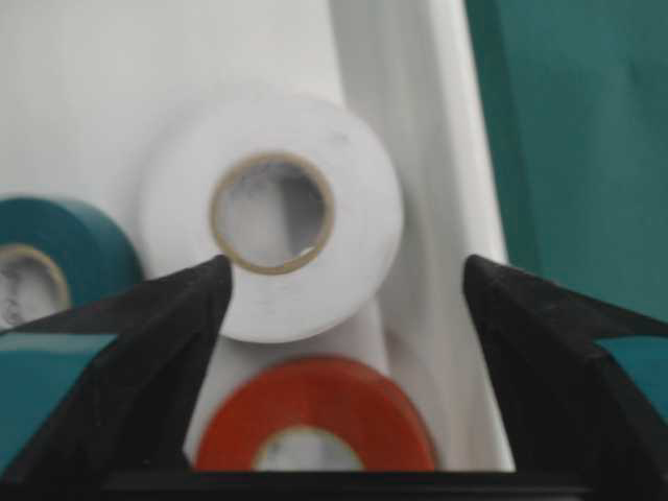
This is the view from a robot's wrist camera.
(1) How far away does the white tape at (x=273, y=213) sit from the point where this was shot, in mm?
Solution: 204mm
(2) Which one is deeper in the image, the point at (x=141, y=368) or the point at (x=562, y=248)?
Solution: The point at (x=562, y=248)
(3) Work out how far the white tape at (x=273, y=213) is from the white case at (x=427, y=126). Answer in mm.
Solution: 53mm
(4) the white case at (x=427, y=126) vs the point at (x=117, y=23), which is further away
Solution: The point at (x=117, y=23)
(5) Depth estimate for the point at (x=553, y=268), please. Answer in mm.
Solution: 204mm
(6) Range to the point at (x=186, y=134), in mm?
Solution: 207mm
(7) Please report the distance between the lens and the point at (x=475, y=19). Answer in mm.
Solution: 209mm
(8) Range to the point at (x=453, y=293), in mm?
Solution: 198mm
